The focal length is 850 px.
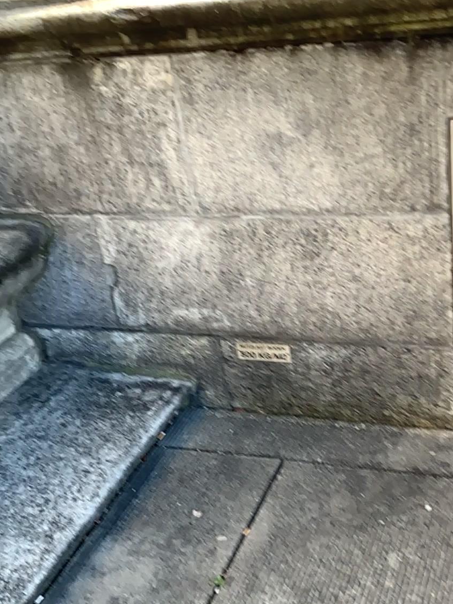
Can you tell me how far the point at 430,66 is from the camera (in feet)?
6.73

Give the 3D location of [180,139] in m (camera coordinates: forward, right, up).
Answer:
(2.43, -0.13, 0.46)

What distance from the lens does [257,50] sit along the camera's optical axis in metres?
2.20

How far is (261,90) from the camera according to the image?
7.44 ft

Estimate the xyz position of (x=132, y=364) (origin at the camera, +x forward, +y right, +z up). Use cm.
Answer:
(288, -32, -21)

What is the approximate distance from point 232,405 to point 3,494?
772 mm

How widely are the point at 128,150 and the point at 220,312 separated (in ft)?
1.84

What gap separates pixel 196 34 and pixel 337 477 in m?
1.27

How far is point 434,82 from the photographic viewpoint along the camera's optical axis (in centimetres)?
207

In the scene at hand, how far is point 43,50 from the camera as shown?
2.43 metres

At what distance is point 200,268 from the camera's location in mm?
2609

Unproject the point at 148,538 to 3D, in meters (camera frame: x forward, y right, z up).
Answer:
(2.31, -0.21, -0.64)

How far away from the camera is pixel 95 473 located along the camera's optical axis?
243 centimetres

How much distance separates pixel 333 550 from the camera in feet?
7.09

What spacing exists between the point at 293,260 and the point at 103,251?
25.3 inches

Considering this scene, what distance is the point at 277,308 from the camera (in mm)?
2559
